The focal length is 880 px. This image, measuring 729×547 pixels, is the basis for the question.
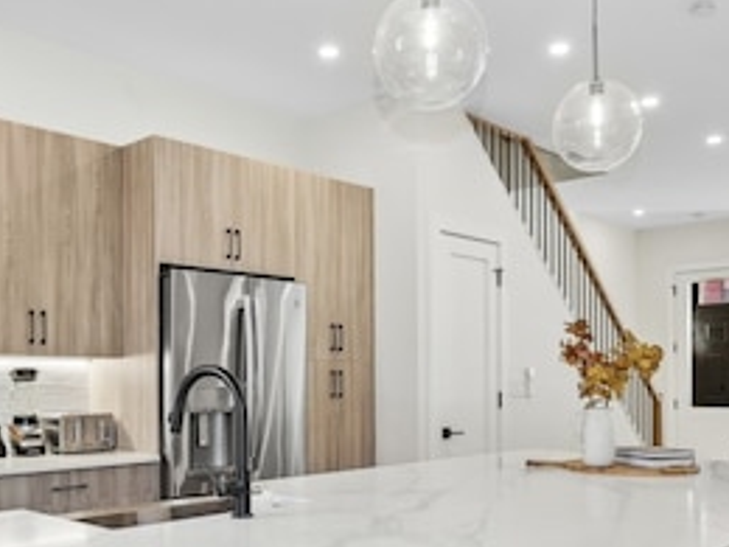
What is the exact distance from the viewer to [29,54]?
4473 mm

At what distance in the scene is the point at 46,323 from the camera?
402 cm

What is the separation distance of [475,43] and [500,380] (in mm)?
3500

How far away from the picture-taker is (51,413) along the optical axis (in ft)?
14.2

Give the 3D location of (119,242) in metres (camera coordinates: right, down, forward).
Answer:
(-1.22, -0.14, 4.38)

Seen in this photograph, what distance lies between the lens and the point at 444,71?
263 cm

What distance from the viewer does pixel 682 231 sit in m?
9.73

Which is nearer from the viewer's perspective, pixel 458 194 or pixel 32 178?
pixel 32 178

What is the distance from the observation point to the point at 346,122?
5626 mm

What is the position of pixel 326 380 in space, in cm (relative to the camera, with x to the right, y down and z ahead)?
(-22, 61, 494)

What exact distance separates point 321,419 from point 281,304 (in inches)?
27.6

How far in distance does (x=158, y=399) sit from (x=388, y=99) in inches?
73.7

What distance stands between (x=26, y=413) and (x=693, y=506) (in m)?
3.16

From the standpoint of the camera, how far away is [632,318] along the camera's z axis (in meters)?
10.1

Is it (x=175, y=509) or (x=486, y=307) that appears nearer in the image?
(x=175, y=509)

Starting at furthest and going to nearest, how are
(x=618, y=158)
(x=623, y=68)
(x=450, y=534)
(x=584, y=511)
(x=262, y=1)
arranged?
(x=623, y=68), (x=262, y=1), (x=618, y=158), (x=584, y=511), (x=450, y=534)

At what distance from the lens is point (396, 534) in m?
1.85

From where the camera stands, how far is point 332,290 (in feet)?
16.6

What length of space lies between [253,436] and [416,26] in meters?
2.46

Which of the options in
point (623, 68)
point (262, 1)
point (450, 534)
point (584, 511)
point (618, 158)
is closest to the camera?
point (450, 534)

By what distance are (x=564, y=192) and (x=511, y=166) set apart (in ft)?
6.41

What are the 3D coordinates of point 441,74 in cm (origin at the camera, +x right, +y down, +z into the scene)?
(22, -56, 263)

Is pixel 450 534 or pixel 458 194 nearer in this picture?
pixel 450 534
